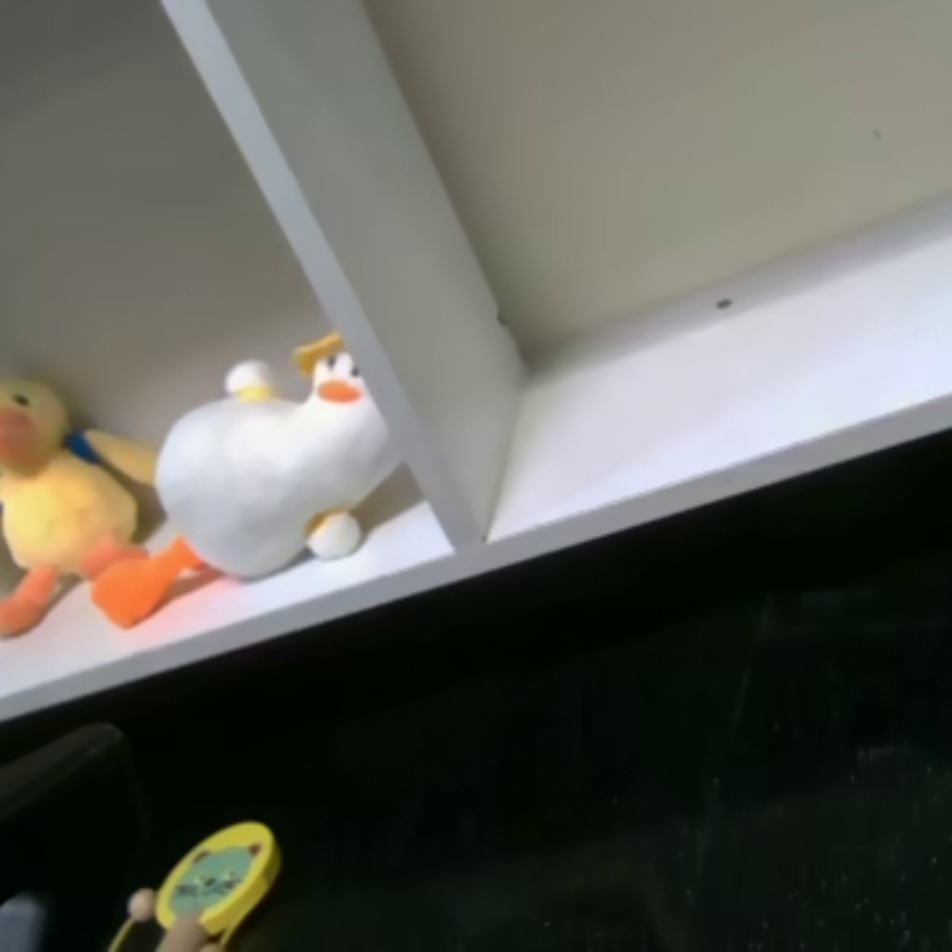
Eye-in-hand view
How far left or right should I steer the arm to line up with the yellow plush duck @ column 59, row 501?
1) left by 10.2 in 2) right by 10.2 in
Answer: 1
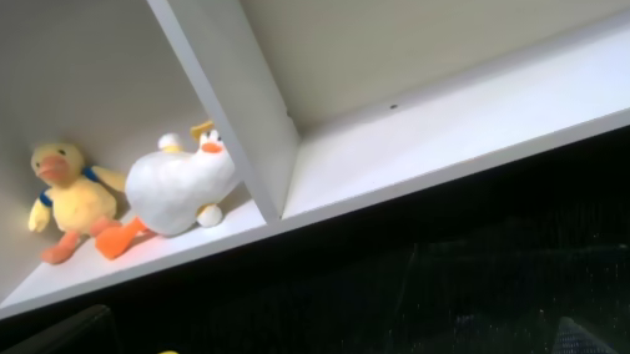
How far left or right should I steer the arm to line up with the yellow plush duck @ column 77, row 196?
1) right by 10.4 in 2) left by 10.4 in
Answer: 2
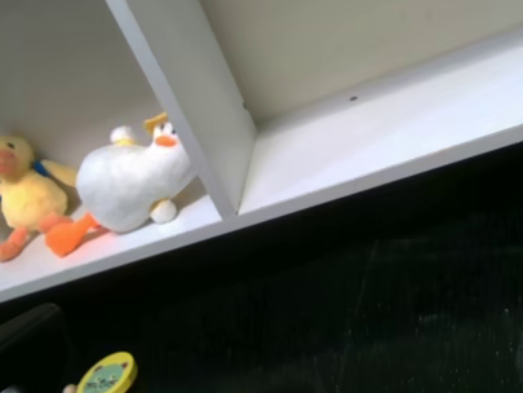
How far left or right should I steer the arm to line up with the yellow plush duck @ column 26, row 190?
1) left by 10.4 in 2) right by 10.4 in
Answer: 1
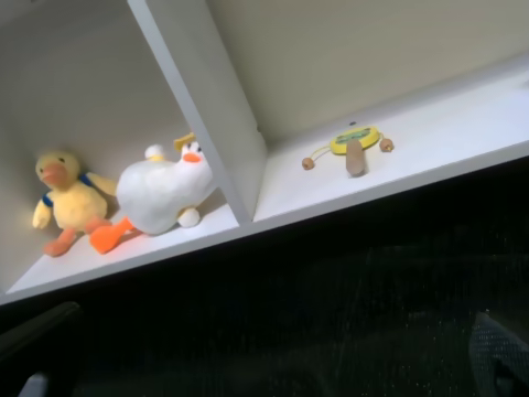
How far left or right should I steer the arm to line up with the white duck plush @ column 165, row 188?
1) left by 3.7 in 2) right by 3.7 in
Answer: 1
